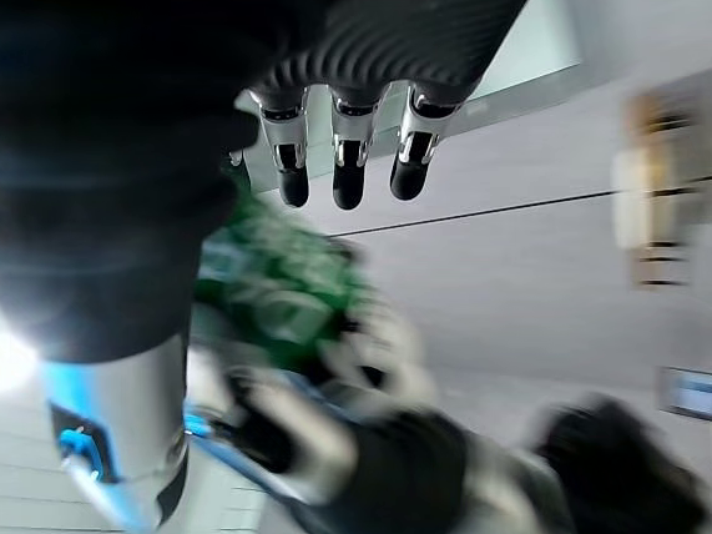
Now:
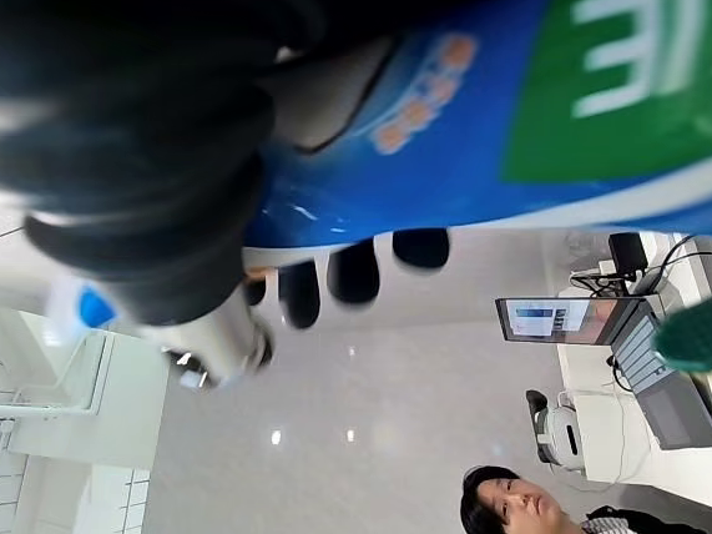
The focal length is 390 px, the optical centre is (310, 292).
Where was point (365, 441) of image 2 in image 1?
hidden
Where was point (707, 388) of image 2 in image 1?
out of view
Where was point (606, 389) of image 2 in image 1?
out of view
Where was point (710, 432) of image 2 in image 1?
out of view
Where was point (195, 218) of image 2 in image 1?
on the gripper
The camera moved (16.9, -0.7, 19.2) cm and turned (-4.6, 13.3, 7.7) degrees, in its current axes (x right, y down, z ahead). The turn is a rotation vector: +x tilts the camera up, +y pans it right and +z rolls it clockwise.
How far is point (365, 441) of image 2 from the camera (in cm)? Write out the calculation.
In image 1: hidden, so can't triangulate
Depth ≈ 156.7 cm
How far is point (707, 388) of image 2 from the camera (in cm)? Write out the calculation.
In image 1: out of view, so can't triangulate
Depth ≈ 58.7 cm
